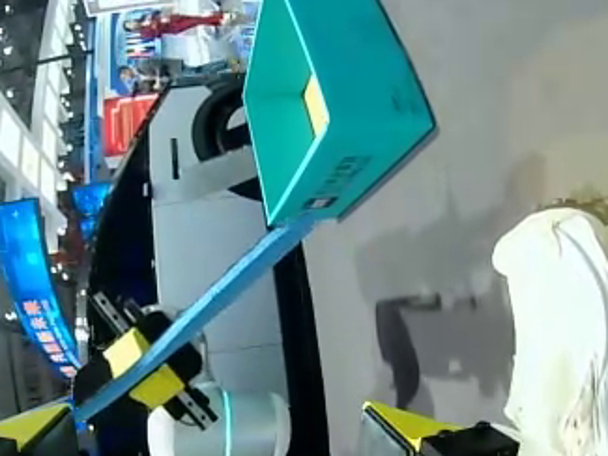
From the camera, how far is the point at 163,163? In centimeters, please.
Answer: 270.7 centimeters.
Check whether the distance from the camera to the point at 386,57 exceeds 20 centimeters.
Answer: Yes.
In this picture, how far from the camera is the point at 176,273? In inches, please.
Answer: 99.5 inches.
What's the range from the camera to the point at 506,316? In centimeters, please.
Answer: 36.3 centimeters.
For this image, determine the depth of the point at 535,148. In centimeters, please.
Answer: 30.9 centimeters.
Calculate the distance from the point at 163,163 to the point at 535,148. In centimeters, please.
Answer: 271.2 centimeters.
